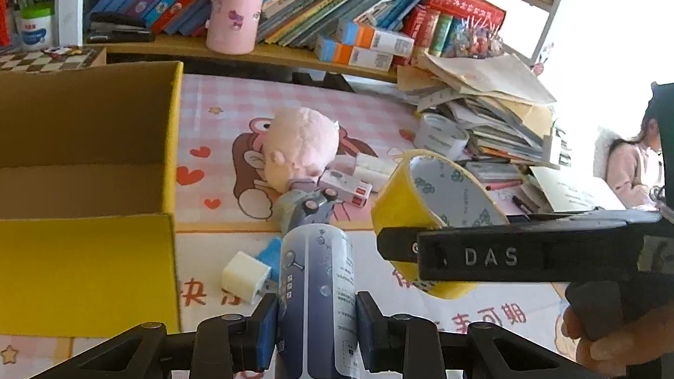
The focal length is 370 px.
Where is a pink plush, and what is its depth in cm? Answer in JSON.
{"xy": [300, 141], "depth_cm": 34.6}
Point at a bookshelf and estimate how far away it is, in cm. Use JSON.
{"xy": [165, 45], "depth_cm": 54.3}
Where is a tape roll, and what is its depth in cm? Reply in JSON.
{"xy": [440, 134], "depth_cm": 50.4}
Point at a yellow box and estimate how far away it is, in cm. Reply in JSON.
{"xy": [50, 175], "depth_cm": 30.8}
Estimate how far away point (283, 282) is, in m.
0.135
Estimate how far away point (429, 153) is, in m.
0.233
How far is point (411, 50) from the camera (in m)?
0.648
